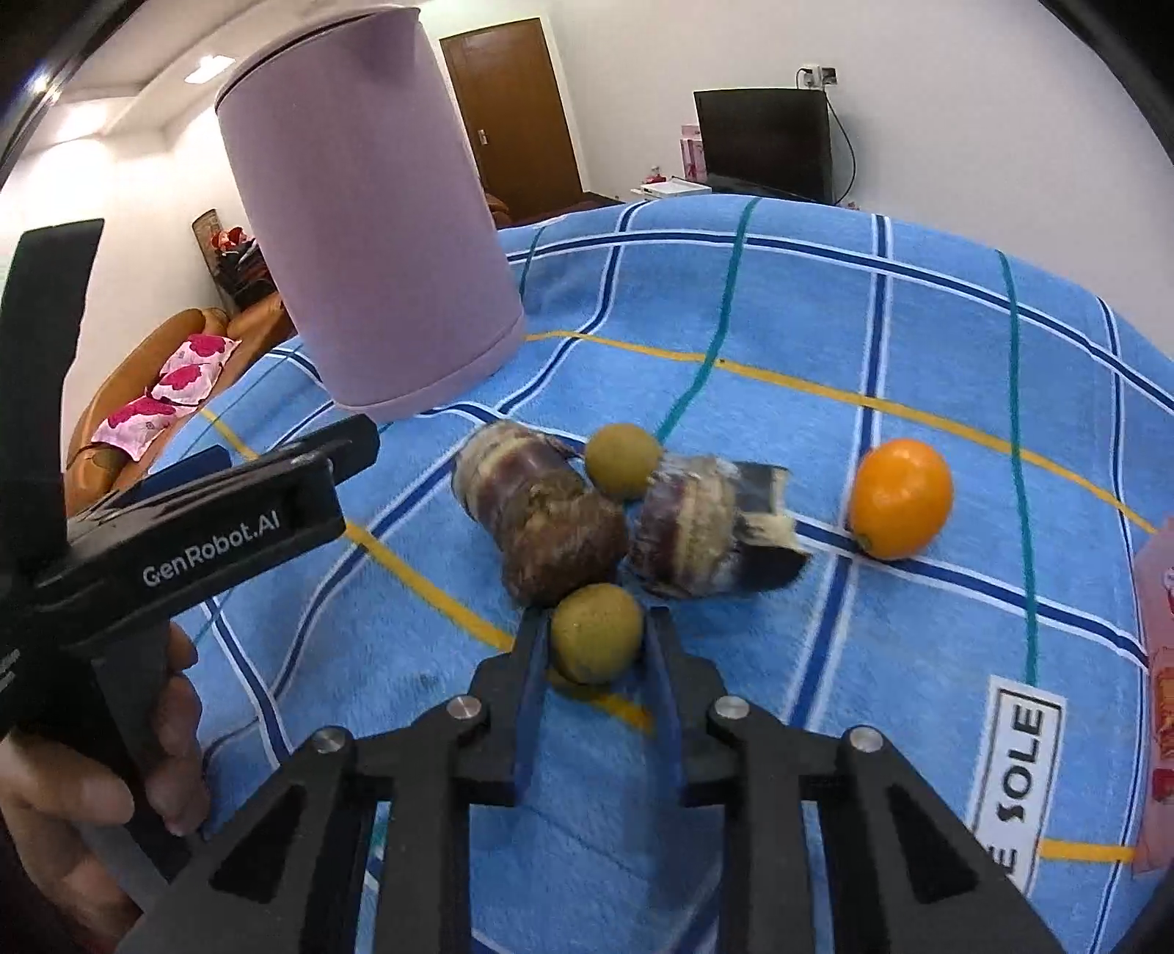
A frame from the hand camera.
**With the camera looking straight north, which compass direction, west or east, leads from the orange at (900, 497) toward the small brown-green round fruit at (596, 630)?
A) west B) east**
A) west

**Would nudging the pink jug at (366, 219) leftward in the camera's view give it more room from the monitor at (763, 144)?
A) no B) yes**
B) yes

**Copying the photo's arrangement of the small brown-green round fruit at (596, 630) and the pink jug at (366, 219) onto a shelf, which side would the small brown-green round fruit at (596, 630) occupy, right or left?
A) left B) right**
B) right

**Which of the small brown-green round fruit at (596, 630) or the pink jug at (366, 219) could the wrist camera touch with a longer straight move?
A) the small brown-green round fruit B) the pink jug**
B) the pink jug

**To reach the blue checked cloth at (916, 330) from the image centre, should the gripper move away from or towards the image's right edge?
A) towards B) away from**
A) towards

